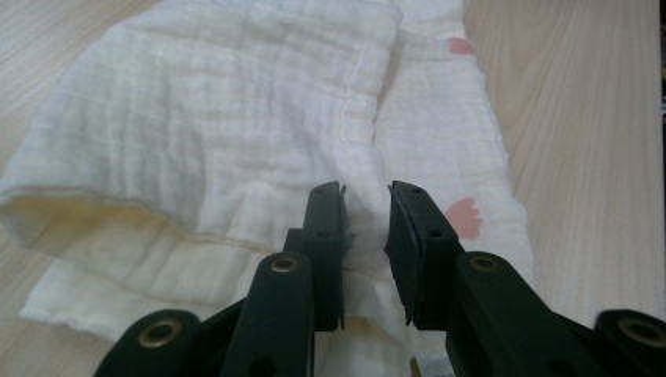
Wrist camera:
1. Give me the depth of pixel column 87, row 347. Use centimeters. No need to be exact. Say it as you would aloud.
ten centimetres
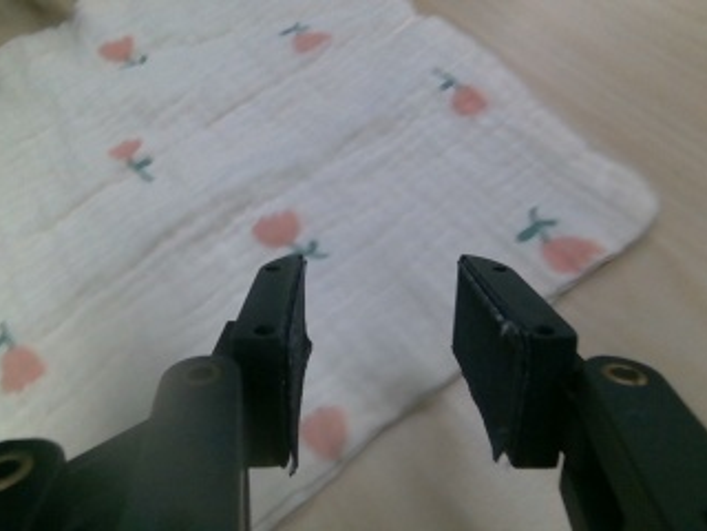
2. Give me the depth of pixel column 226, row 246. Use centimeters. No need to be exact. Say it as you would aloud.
seventeen centimetres
